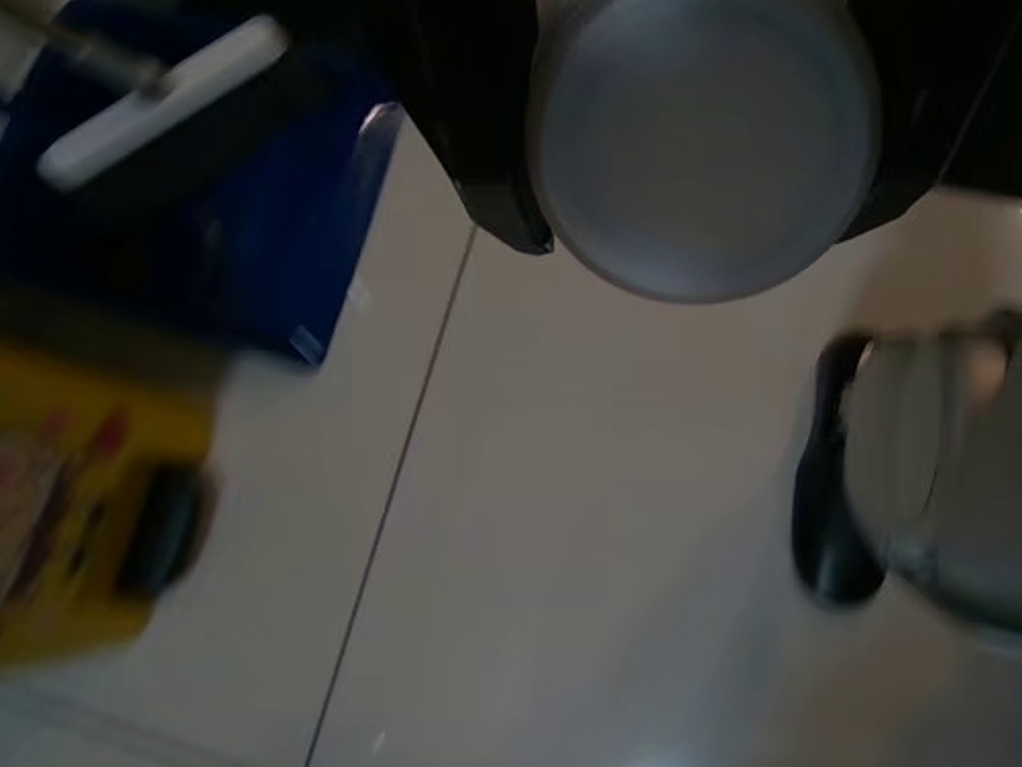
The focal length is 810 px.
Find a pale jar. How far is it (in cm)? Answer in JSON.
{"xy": [699, 133], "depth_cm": 7.7}
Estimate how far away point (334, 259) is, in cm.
63.0
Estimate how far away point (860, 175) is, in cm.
7.9
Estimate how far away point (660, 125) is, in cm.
7.7
